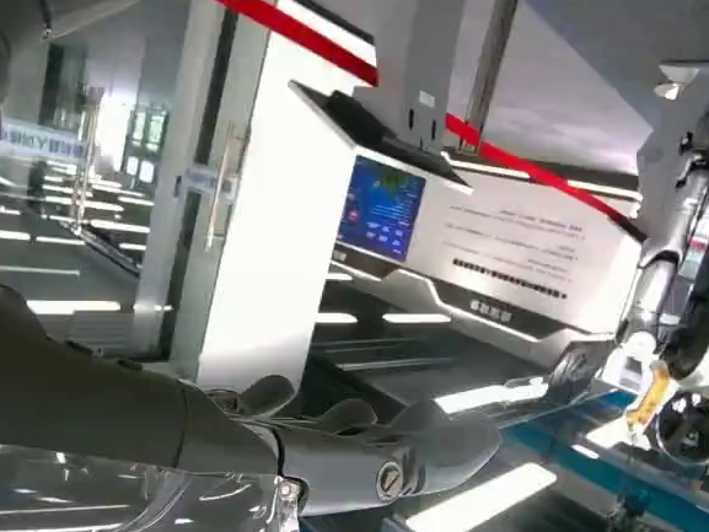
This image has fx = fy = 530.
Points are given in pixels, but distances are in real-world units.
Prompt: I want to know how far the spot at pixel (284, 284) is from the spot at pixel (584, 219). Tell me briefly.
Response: ~4.89 meters

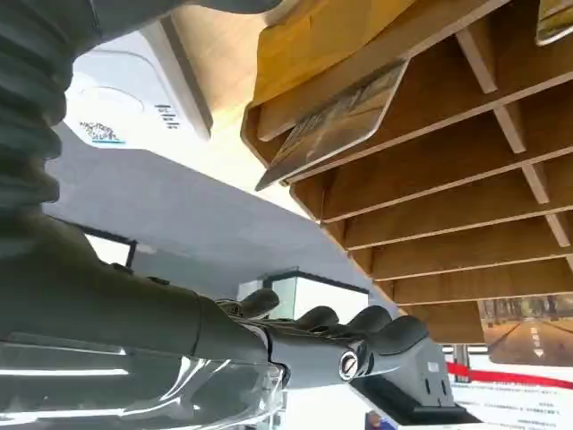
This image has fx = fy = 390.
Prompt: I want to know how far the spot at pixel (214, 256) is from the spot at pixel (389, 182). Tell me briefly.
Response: ~3.30 meters

